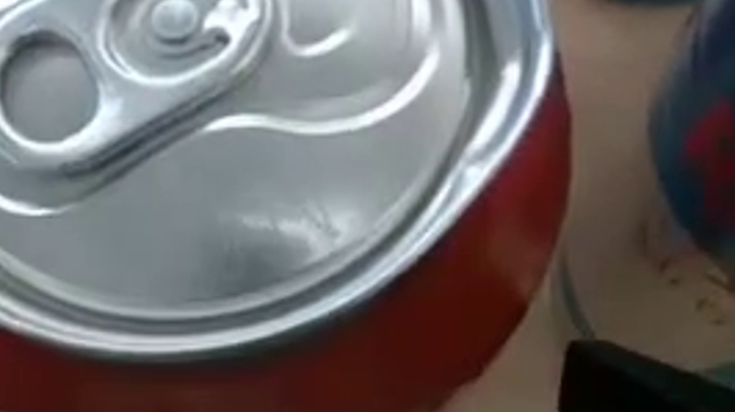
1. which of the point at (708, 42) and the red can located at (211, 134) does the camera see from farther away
The point at (708, 42).
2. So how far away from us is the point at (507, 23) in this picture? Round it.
About 3 in.
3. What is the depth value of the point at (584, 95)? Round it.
About 8 in.
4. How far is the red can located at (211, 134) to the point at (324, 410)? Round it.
About 1 in.
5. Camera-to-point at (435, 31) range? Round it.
About 3 in.
